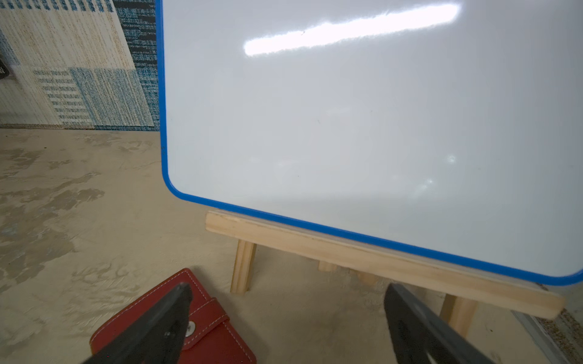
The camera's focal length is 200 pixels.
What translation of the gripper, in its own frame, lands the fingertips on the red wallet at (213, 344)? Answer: left by 2.3 in, down by 3.4 in, forward by 0.9 in
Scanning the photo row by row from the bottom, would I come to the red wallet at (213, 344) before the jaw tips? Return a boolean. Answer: true
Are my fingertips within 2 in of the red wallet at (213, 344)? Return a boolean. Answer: false
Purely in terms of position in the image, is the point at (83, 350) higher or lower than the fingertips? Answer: lower
